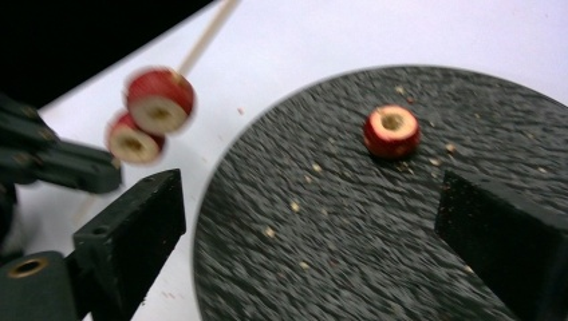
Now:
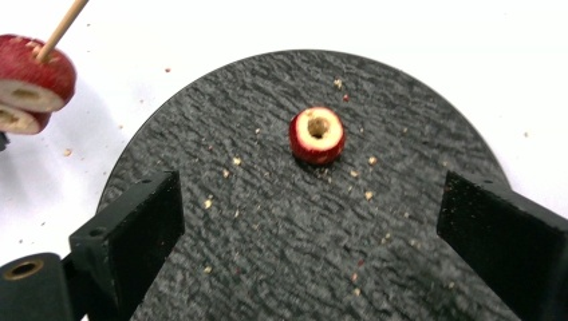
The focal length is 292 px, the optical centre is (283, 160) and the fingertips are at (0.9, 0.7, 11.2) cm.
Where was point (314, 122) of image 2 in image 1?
[386, 119]
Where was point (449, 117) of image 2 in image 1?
[524, 99]
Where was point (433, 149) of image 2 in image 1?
[512, 131]
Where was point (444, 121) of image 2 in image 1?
[519, 103]
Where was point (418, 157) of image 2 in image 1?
[497, 140]
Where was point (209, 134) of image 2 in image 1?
[290, 146]
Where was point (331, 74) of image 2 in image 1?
[395, 83]
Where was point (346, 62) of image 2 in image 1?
[408, 72]
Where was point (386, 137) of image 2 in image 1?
[460, 126]
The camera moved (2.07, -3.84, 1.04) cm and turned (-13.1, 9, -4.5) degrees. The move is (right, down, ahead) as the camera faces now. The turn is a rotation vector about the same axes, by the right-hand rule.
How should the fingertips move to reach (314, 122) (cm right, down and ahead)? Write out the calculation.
Same point in image 1: (386, 119)
Lens distortion: small
Corrected for the turn = (386, 119) rotated by (13.1, -9, 4.5) degrees = (346, 58)
Disparity in y = 58 - 122 = -64 px
Pixels from centre = 58 - 160 = -102 px
Depth = (focal length × move down - pixels from centre × move ahead) / disparity = (292 × (-3.84) - (-102) × 1.04) / (-64) = (-1121.28 - (-106.08)) / (-64) = -1015.2 / (-64) = 15.9 cm
Right of the camera = (x - centre x) × depth / focal length = (314 - 283) × 15.9 / 292 = 1.7 cm
Down from the camera = (y - centre y) × depth / focal length = (122 - 160) × 15.9 / 292 = -2.1 cm
From the fingertips = (right, down, depth) - fingertips = (1.7, -2.1, 15.9) - (0.9, 0.7, 11.2) = (0.8, -2.8, 4.7) cm
Between the fingers? no
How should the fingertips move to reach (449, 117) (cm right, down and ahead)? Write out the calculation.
Same point in image 1: (524, 99)
Lens distortion: small
Corrected for the turn = (524, 99) rotated by (13.1, -9, 4.5) degrees = (474, 53)
Disparity in y = 53 - 117 = -64 px
Pixels from centre = 53 - 160 = -107 px
Depth = (focal length × move down - pixels from centre × move ahead) / disparity = (292 × (-3.84) - (-107) × 1.04) / (-64) = (-1121.28 - (-111.28)) / (-64) = -1010 / (-64) = 15.8 cm
Right of the camera = (x - centre x) × depth / focal length = (449 - 283) × 15.8 / 292 = 9.0 cm
Down from the camera = (y - centre y) × depth / focal length = (117 - 160) × 15.8 / 292 = -2.3 cm
From the fingertips = (right, down, depth) - fingertips = (9.0, -2.3, 15.8) - (0.9, 0.7, 11.2) = (8.1, -3.0, 4.6) cm
Between the fingers? no
